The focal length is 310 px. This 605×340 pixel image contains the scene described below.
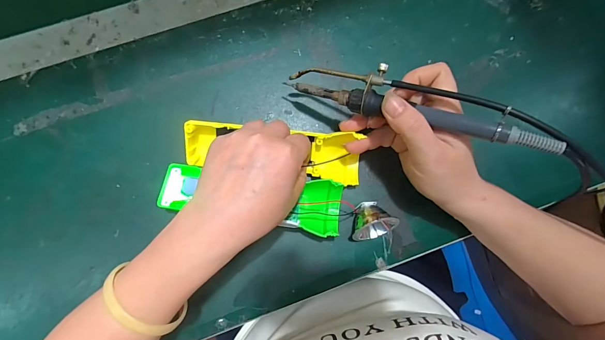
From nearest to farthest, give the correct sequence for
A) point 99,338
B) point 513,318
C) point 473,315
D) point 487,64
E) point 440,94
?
point 99,338 → point 440,94 → point 487,64 → point 513,318 → point 473,315

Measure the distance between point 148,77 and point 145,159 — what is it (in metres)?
0.084

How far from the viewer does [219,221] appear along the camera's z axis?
0.207 meters

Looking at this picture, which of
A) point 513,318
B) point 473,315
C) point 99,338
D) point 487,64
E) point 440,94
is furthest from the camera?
point 473,315

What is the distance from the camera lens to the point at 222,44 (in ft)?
1.065

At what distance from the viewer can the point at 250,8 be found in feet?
1.084

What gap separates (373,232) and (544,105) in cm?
25.2

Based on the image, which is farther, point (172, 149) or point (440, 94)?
point (172, 149)

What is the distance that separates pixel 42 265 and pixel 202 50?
25.7cm

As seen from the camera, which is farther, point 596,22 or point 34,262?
point 596,22

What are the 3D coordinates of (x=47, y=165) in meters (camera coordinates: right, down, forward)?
(-0.248, -0.004, 0.305)

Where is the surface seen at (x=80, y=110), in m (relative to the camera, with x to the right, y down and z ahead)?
(-0.221, -0.060, 0.312)

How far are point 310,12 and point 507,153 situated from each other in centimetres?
24.9

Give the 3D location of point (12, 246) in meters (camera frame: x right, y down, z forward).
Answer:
(-0.273, 0.072, 0.295)

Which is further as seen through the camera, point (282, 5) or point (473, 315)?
point (473, 315)

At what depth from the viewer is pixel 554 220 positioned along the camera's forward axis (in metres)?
0.269

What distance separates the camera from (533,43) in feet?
1.128

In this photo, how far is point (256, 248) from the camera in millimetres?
304

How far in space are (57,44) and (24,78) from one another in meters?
0.046

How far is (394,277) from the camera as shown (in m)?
0.373

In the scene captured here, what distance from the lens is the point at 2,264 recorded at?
291 millimetres

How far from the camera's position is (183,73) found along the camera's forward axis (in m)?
0.319

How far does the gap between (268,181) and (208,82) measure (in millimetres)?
160
